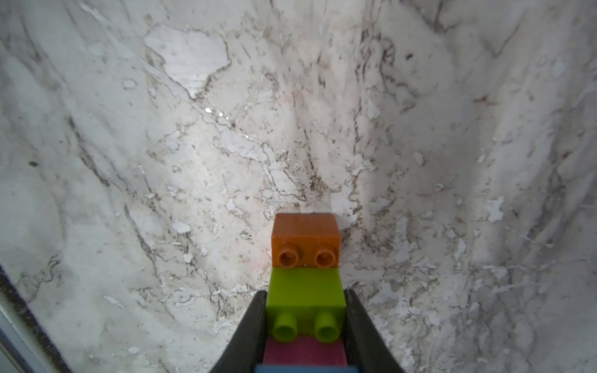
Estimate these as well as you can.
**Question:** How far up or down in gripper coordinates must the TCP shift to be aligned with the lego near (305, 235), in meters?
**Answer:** 0.028 meters up.

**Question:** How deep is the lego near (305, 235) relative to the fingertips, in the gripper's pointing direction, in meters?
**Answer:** 0.012 meters.

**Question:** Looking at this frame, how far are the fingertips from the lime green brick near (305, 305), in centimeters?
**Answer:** 1.8 centimeters.

